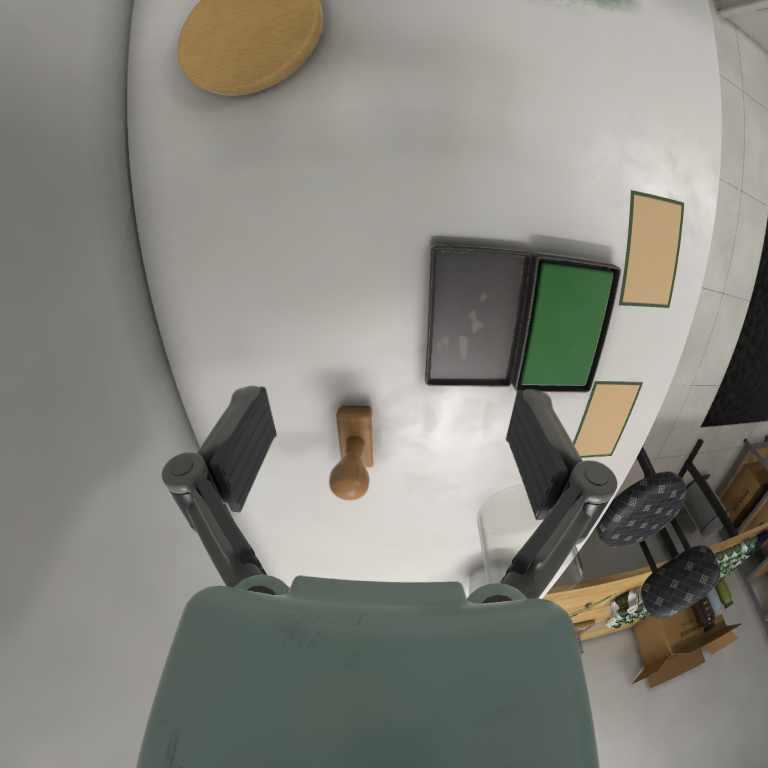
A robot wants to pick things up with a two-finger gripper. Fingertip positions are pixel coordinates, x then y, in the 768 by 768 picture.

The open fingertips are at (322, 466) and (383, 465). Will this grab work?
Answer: Yes

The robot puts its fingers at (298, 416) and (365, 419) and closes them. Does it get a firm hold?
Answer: No

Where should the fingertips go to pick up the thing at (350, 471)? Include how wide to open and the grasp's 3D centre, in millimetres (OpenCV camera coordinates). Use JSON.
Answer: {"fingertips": [[320, 465], [384, 468]], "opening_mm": 52, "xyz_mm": [-26, 67, 275]}

